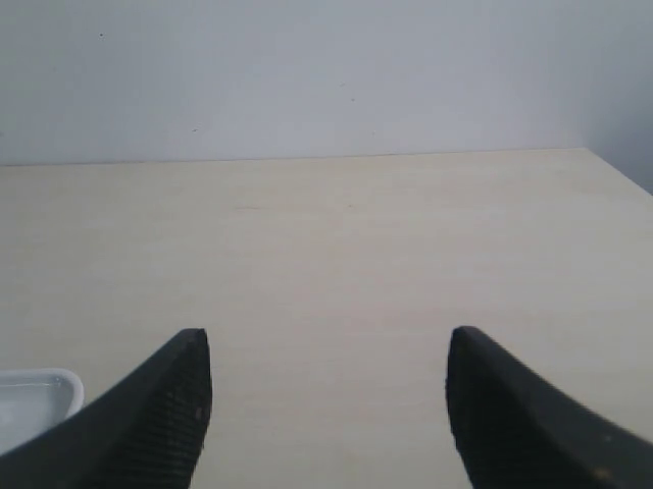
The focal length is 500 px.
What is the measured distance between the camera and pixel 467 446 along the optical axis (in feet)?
0.35

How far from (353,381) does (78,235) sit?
33.8cm

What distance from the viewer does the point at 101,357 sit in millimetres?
374

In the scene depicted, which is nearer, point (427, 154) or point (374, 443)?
point (374, 443)

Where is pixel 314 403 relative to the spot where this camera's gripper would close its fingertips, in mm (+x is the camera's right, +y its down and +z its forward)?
(-9, 85, 213)

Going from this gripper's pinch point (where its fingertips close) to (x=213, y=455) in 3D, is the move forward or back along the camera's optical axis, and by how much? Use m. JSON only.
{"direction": "forward", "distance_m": 0.183}

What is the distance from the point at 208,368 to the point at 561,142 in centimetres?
67.9

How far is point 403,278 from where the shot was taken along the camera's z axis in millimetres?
448

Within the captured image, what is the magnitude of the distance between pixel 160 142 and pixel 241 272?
0.965 feet

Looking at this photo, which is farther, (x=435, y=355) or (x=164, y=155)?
(x=164, y=155)

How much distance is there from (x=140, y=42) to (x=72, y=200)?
202mm

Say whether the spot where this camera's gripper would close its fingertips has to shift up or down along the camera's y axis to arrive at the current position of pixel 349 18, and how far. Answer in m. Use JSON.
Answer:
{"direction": "up", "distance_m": 0.274}

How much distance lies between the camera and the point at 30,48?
1.962ft

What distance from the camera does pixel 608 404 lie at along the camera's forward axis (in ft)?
1.08

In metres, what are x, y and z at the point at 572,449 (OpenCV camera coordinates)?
(0.034, 0.031, 0.069)

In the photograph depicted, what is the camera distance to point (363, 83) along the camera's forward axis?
63.1 cm

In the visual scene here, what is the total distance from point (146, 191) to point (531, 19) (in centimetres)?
49.9

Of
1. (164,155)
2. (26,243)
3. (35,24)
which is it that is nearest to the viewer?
(26,243)

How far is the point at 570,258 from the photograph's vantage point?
18.54 inches

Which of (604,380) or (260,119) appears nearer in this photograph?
(604,380)

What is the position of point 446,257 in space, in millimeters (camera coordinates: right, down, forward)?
(115, 30, 476)

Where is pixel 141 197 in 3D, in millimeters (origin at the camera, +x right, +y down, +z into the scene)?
(-218, -33, 598)

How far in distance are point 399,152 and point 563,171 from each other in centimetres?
20.6

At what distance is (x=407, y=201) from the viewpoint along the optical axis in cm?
57.3

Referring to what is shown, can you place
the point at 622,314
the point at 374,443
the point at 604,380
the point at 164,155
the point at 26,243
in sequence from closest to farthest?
the point at 374,443, the point at 604,380, the point at 622,314, the point at 26,243, the point at 164,155

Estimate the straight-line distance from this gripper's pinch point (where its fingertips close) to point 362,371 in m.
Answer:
0.25

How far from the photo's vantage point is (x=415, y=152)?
2.248 ft
